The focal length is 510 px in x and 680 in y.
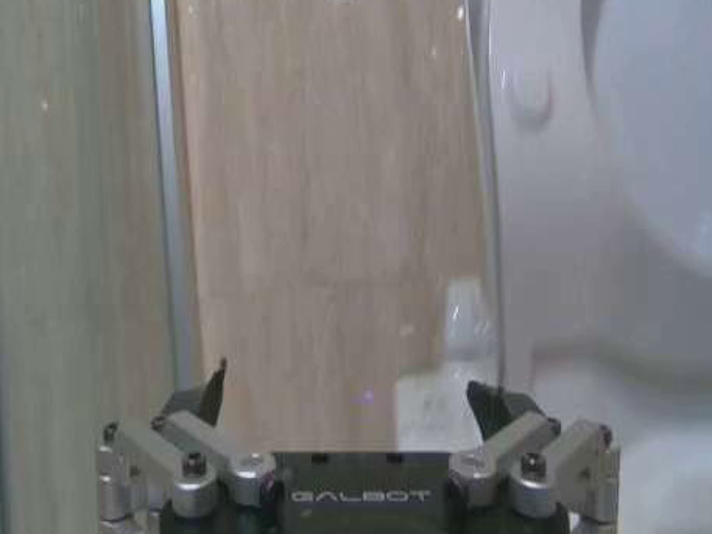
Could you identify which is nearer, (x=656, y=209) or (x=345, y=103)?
(x=656, y=209)

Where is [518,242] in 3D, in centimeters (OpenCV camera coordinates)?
(13.0, -1.5, 41.7)

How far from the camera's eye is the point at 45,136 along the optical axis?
0.77 m

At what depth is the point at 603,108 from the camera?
477 mm

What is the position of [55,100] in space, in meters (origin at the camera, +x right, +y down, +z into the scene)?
(-0.483, -0.200, 0.769)

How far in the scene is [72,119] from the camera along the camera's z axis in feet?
2.52

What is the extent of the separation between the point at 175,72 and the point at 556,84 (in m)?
0.58

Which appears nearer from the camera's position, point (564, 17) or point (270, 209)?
point (564, 17)

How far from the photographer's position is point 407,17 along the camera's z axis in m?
0.78

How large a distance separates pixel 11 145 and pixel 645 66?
2.874ft

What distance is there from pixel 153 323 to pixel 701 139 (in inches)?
26.99

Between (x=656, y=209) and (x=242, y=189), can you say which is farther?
(x=242, y=189)

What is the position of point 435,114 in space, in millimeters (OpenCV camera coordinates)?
(118, -174, 767)

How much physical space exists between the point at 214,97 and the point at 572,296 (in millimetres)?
600

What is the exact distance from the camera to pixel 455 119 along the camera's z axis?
0.76m

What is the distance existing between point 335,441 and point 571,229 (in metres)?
0.47

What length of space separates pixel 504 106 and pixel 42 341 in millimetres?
680

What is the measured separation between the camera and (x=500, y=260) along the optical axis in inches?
16.56

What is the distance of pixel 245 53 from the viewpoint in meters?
0.80

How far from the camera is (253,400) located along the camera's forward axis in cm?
77.7

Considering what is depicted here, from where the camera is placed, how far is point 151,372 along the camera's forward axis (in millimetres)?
729
